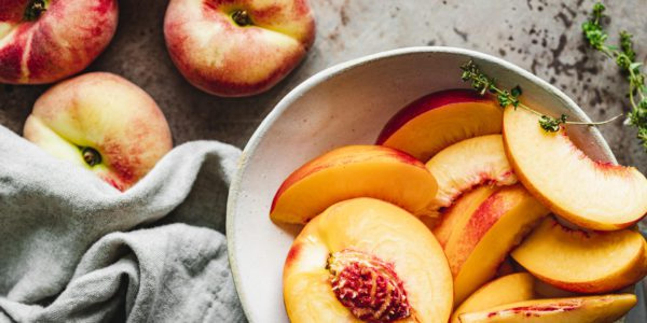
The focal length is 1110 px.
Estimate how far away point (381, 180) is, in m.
0.462
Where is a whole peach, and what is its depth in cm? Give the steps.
Position in the image: (101, 126)
Edges: (33, 106), (171, 147)
Span in pixels = √((171 − 33)² + (147 − 106)²) = 144 px
Actual span ≈ 6.7 cm
Distance from the camera = focal length × actual span / span in pixels = 1110 × 6.7 / 144 = 51.6 cm
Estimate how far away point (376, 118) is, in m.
0.498
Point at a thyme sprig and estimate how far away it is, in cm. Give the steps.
Position in the image: (513, 97)
Edges: (461, 68), (611, 121)
Span in pixels = √((611 − 461)² + (121 − 68)²) = 159 px
Actual span ≈ 6.6 cm
Distance from the camera = focal length × actual span / span in pixels = 1110 × 6.6 / 159 = 46.1 cm
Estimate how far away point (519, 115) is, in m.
0.456
